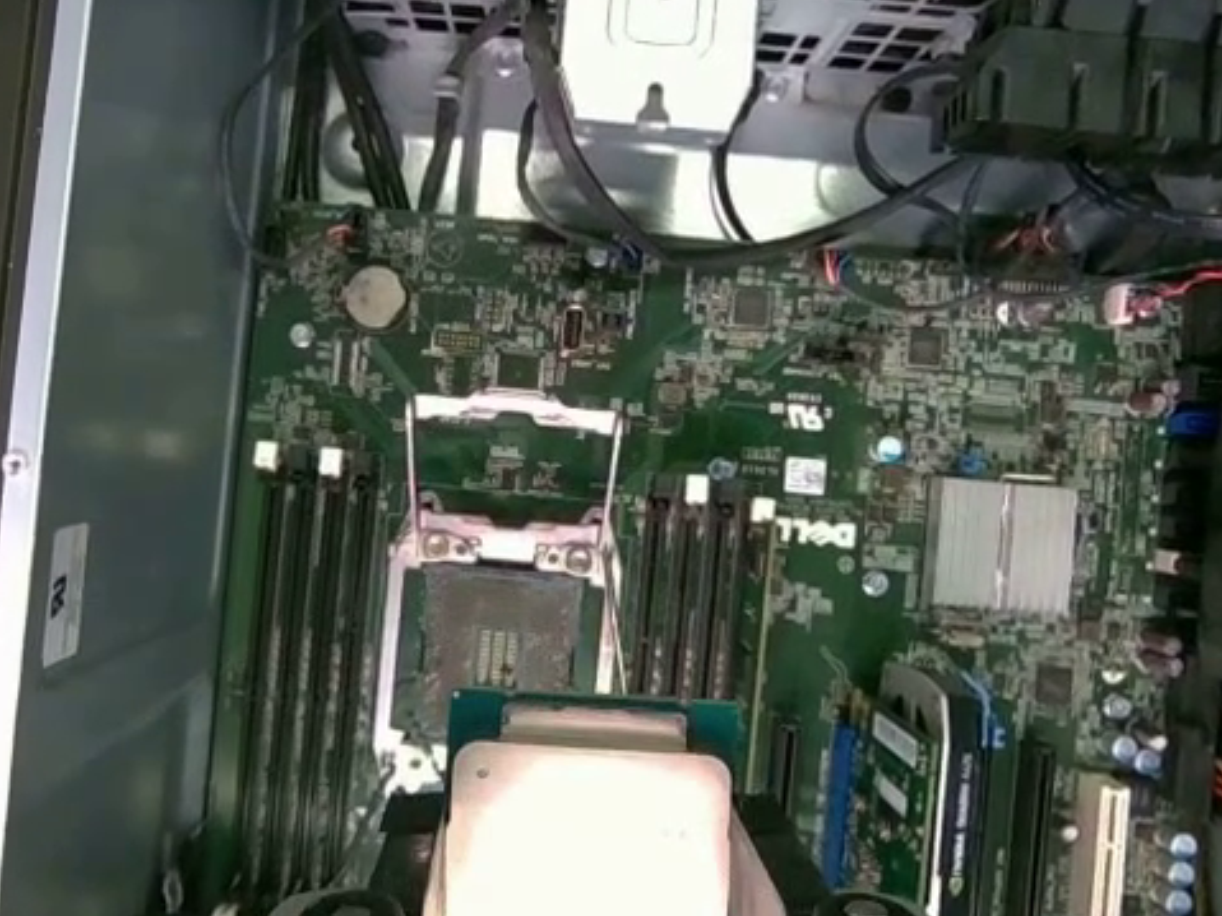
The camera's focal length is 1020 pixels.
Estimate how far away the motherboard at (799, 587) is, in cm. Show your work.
Actual size ~ 30.0 cm
Opposite edges: (234, 549), (1150, 611)
Apparent size = sqrt((1150 - 234)**2 + (611 - 549)**2) = 918 px
Depth = focal length * actual size / apparent size = 1020 * 30.0 / 918 = 33.3 cm
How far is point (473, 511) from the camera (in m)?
0.33
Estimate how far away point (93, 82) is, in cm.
19.0
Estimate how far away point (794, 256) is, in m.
0.33
